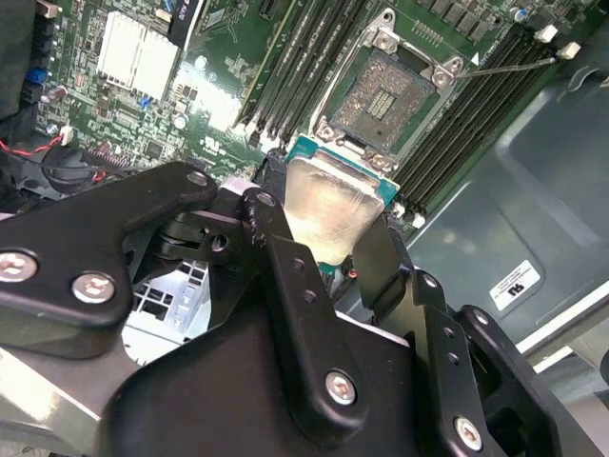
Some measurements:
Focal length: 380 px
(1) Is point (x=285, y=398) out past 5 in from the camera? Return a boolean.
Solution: False
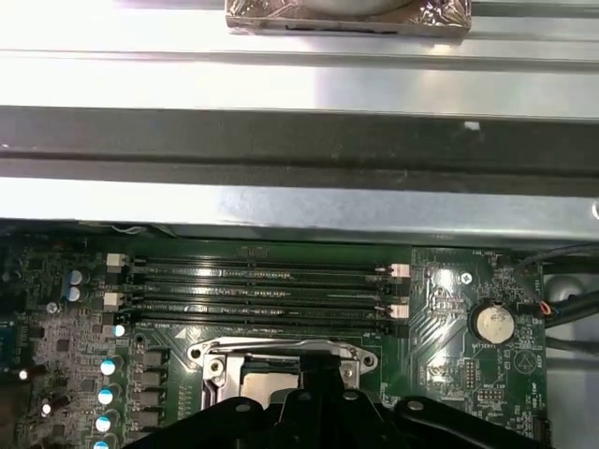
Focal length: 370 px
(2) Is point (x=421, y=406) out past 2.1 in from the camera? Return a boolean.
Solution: True
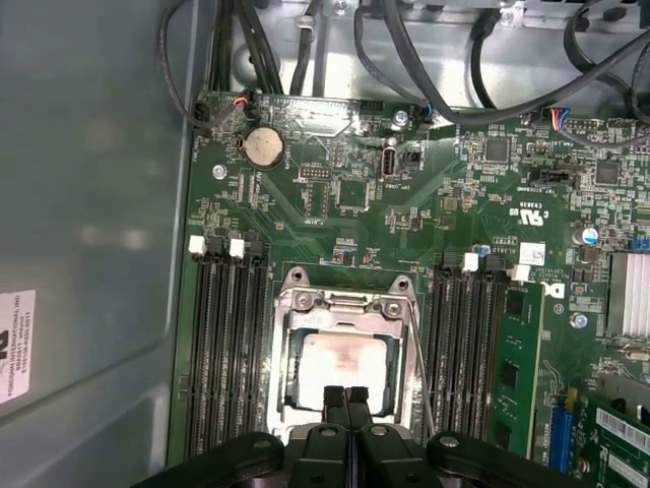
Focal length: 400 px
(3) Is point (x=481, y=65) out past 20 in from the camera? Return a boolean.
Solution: False
